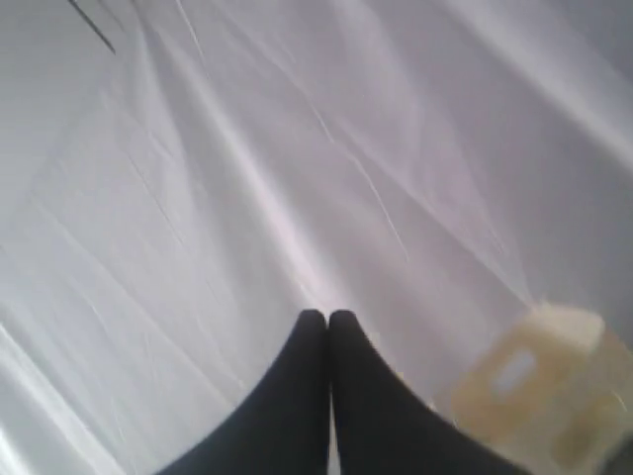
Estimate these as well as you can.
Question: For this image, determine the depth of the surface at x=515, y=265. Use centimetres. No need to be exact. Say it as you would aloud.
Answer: Seventy-nine centimetres.

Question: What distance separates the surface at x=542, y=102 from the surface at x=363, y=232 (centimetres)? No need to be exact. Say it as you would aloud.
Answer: Thirty-five centimetres.

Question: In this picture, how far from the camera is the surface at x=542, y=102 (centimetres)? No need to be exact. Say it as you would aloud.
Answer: Seventy-seven centimetres.

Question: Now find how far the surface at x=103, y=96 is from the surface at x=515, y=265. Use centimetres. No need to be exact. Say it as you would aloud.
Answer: Eighty centimetres.

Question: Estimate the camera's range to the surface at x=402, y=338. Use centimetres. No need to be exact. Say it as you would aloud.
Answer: Eighty-three centimetres.

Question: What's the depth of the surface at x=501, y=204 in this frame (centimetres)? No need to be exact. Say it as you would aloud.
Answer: Seventy-nine centimetres.

